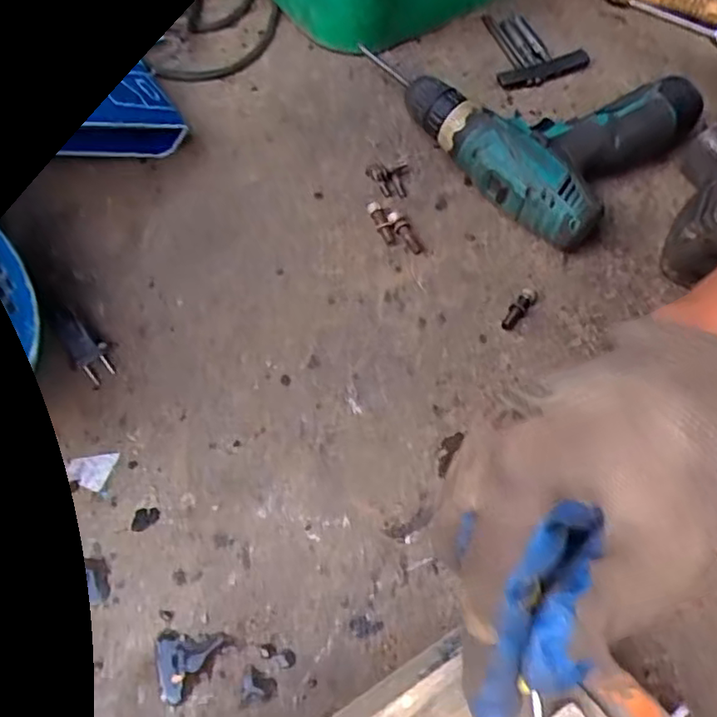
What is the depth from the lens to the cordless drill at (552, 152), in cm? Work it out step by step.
Opposite edges: (362, 52), (693, 85)
Physical size parallel to the image plane: about 28.8 cm
Apparent size = sqrt((693 - 362)^2 + (85 - 52)^2) = 333 px
Focal length: about 650 px
Distance from the camera = focal length * physical size / apparent size = 650 * 28.8 / 333 = 56.2 cm
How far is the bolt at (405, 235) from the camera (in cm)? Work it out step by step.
Opposite edges: (392, 210), (418, 254)
Physical size parallel to the image plane: about 4.0 cm
Apparent size = sqrt((418 - 392)^2 + (254 - 210)^2) = 51 px
Distance from the camera = focal length * physical size / apparent size = 650 * 4.0 / 51 = 51.0 cm
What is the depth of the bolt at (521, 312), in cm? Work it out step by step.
Opposite edges: (534, 289), (502, 329)
Physical size parallel to the image plane: about 3.8 cm
Apparent size = sqrt((534 - 502)^2 + (329 - 289)^2) = 51 px
Distance from the camera = focal length * physical size / apparent size = 650 * 3.8 / 51 = 48.4 cm
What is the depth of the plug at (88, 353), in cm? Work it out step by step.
Opposite edges: (60, 309), (113, 375)
Physical size parallel to the image plane: about 5.7 cm
Apparent size = sqrt((113 - 60)^2 + (375 - 309)^2) = 85 px
Distance from the camera = focal length * physical size / apparent size = 650 * 5.7 / 85 = 43.6 cm
